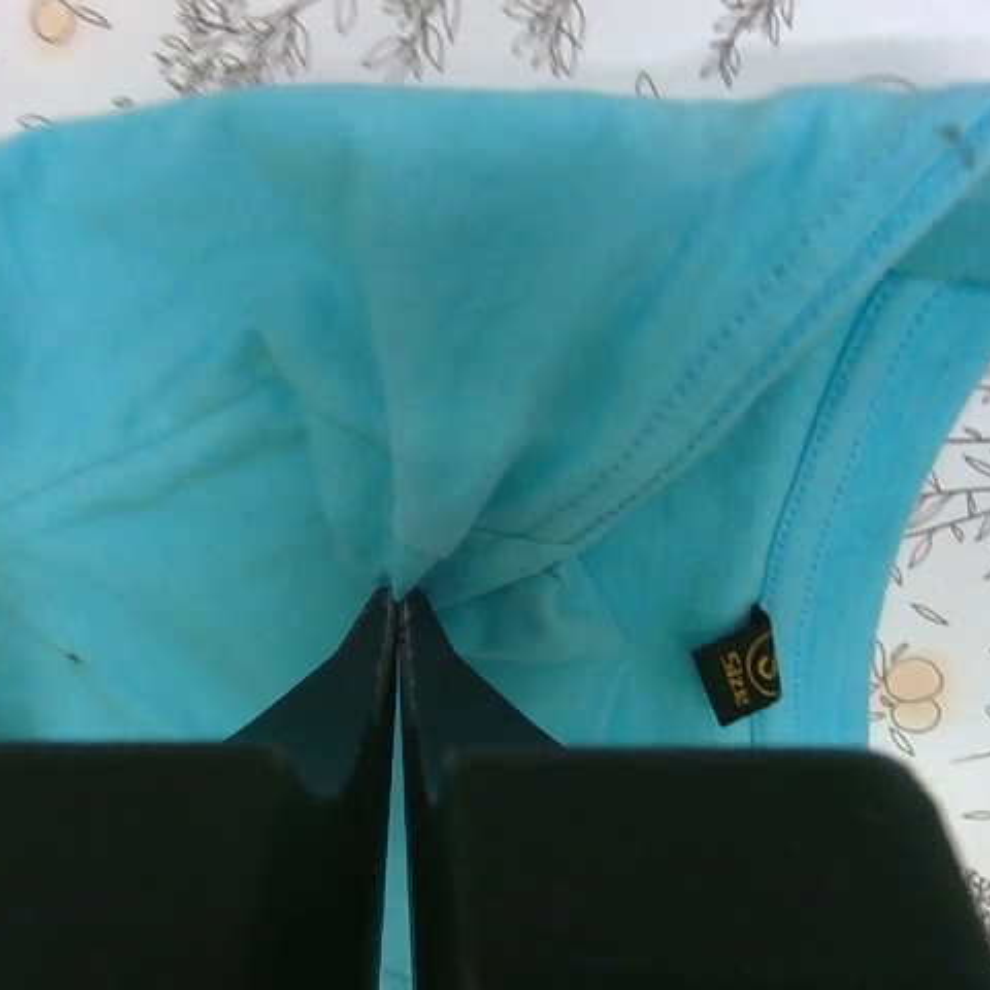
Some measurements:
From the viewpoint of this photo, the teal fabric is 16 cm away.
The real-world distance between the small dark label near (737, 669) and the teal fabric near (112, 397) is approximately 13 cm.
